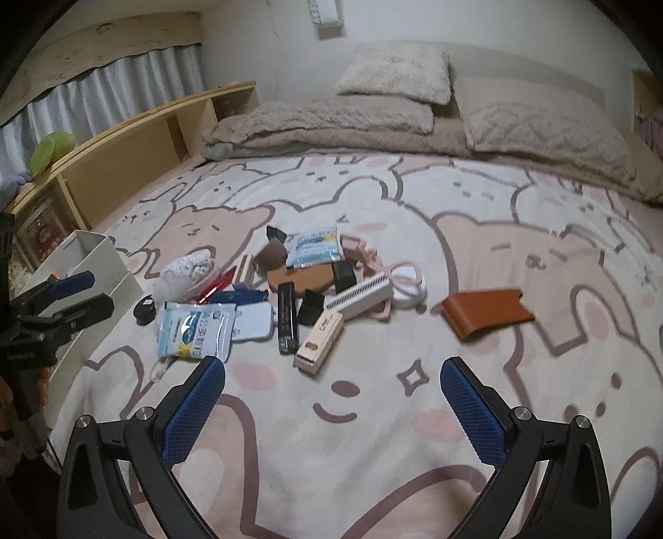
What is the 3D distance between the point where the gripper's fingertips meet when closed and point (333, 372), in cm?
9.3

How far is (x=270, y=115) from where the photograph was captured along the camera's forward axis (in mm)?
701

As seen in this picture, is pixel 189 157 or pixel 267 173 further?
pixel 189 157

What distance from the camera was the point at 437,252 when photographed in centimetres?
31.1

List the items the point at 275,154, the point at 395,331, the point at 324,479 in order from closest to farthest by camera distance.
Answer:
1. the point at 324,479
2. the point at 395,331
3. the point at 275,154

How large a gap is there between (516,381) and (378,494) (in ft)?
0.48

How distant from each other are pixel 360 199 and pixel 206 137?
80.7cm

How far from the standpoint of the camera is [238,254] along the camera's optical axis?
1.269 ft

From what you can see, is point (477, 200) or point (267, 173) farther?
point (267, 173)

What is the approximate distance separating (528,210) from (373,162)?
0.38 m

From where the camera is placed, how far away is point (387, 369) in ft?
0.68

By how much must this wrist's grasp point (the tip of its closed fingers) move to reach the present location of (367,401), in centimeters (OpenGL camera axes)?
(2.6, -5.6, -5.9)

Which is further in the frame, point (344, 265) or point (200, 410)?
point (344, 265)

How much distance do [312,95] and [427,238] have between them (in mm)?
758

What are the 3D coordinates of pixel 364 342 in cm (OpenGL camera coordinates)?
(2.8, -5.3, -23.2)

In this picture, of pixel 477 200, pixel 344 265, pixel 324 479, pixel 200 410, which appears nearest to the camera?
pixel 200 410

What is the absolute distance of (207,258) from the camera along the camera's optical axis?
0.35 metres

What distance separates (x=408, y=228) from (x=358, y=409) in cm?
26.5

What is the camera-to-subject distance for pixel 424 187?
447mm

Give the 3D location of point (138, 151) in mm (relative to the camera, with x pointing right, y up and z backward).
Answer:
(-841, 574, -746)

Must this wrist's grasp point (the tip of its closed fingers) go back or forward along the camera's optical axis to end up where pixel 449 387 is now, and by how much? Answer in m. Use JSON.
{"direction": "back", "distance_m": 0.033}

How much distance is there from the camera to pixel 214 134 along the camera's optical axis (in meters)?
0.81

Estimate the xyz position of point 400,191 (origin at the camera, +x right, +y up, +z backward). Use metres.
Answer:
(0.124, 0.175, -0.444)

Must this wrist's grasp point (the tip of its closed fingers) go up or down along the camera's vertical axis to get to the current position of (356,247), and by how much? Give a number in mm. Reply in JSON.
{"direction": "up", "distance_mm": 80}

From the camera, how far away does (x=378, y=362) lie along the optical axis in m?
0.21

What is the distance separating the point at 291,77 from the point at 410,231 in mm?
1132

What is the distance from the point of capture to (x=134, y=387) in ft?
0.71
